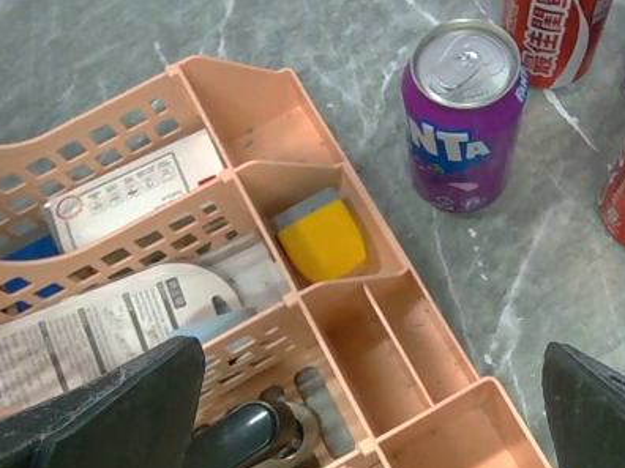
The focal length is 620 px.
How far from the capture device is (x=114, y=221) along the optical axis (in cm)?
39.7

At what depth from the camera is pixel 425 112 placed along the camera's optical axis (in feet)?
1.019

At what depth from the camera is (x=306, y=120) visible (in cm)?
44.3

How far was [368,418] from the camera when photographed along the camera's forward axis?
32.4 cm

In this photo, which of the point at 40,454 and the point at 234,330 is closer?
the point at 40,454

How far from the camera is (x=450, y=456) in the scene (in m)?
0.339

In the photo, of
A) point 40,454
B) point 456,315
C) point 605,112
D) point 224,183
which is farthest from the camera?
point 605,112

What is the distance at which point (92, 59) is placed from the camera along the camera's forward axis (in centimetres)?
50.9

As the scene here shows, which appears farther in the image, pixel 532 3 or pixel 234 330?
pixel 532 3

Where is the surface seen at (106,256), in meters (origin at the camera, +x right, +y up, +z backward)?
(-0.112, -0.013, -0.351)

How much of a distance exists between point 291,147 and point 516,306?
18.8 cm

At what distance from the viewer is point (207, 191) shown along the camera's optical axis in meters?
0.343

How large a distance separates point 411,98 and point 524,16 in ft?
0.362

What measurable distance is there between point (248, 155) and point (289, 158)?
30 millimetres

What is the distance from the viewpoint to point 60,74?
51.0cm

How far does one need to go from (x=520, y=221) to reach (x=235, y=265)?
183mm

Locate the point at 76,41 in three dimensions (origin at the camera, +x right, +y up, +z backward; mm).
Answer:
(-185, 151, -520)
